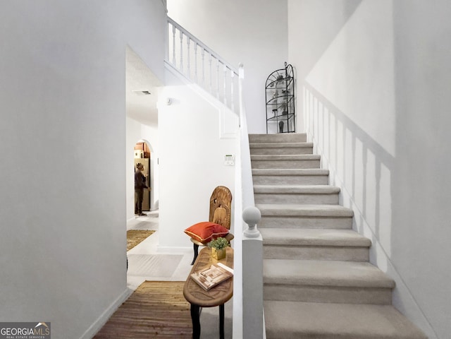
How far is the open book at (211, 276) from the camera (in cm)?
171.6
